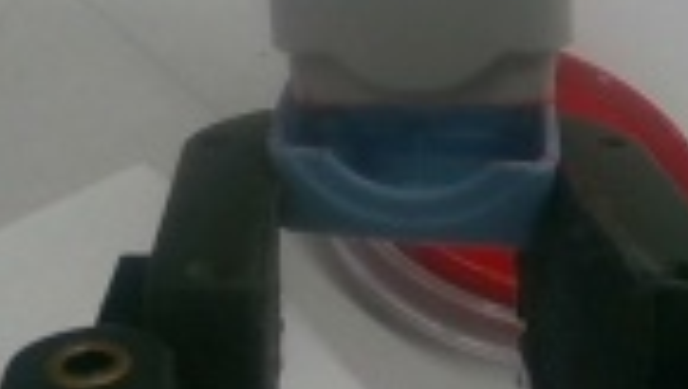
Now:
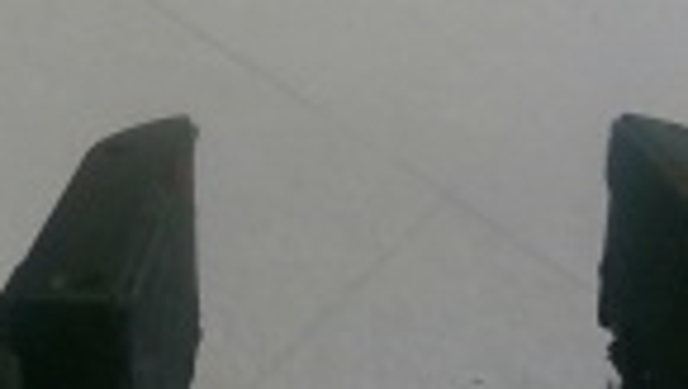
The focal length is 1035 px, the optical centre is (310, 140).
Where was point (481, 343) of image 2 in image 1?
out of view
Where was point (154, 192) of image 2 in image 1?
on the gripper
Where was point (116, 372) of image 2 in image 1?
on the gripper
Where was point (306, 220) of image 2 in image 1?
out of view
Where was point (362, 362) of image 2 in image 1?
out of view
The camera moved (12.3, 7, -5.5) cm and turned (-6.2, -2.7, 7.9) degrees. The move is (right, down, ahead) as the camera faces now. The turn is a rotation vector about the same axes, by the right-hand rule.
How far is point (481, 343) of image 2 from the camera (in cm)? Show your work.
In image 1: out of view, so can't triangulate
Depth by eye ~ 16.2 cm
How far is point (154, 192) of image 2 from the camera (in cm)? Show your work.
In image 1: it moves with the camera, so can't triangulate
Depth by eye ~ 8.8 cm
